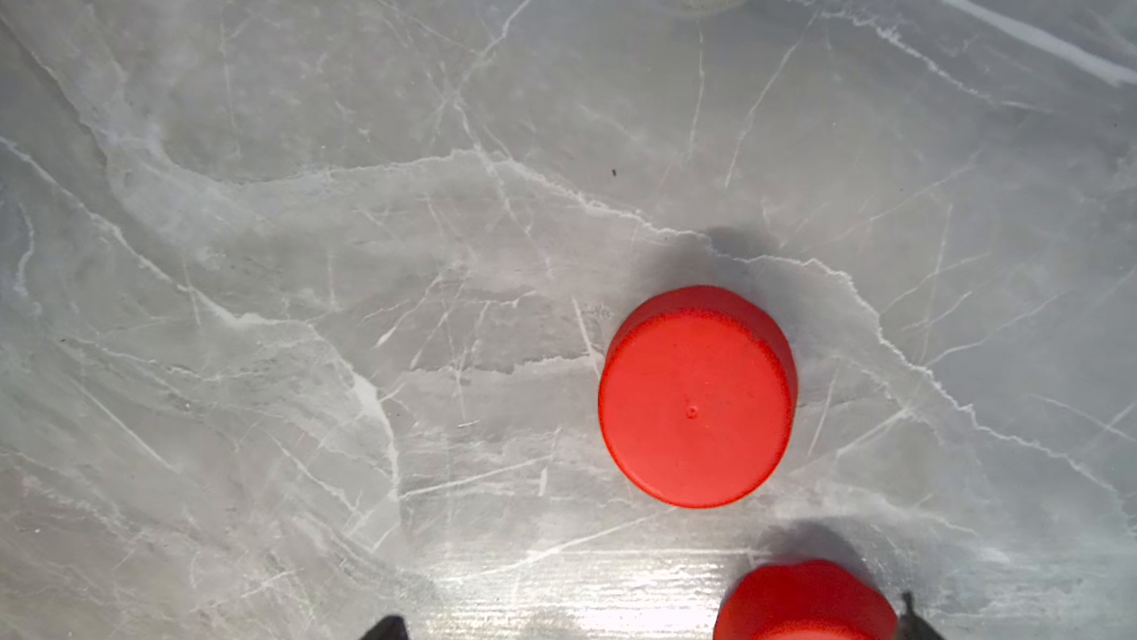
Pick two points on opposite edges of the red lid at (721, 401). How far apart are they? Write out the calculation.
True span ~ 6.4 cm
Opposite edges: (601, 377), (793, 416)
Span in the image = sqrt((793 - 601)**2 + (416 - 377)**2) = 196 px
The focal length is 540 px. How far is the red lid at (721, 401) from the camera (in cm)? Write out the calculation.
Distance = focal length * true span / span in the image = 540 * 6.4 / 196 = 17.6 cm
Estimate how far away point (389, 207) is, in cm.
21.7
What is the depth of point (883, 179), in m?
0.188
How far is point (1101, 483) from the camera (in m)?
0.190
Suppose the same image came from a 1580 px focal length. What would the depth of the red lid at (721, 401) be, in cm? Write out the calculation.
Distance = focal length * true span / span in the image = 1580 * 6.4 / 196 = 51.6 cm
